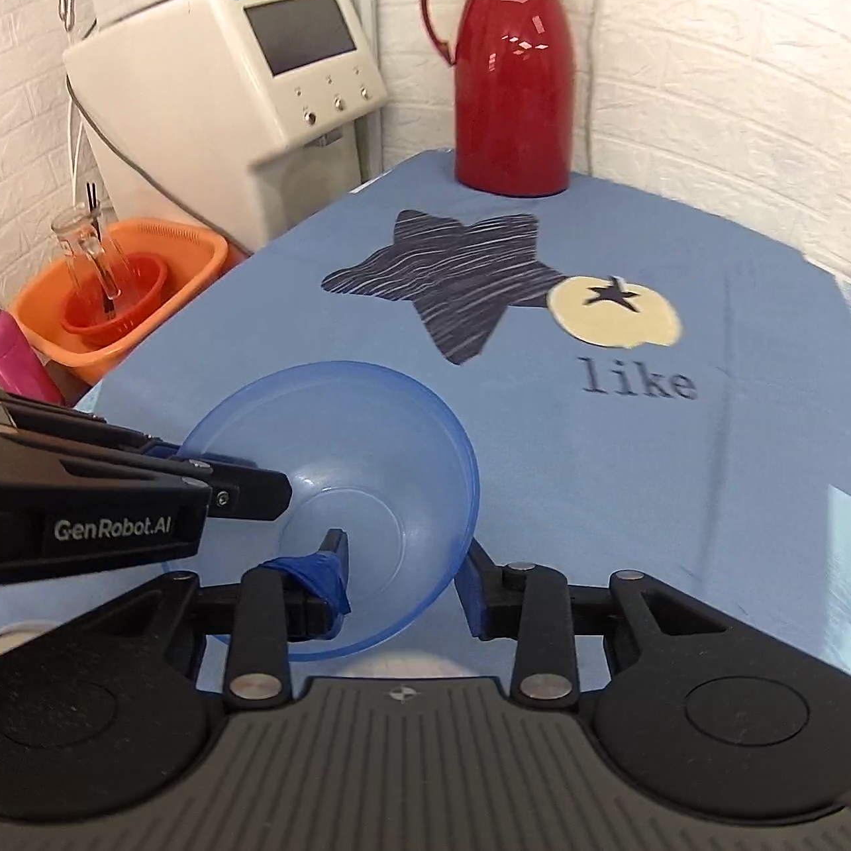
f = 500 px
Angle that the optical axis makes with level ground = 50 deg
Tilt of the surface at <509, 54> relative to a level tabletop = 80 deg
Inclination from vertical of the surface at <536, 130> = 7 deg
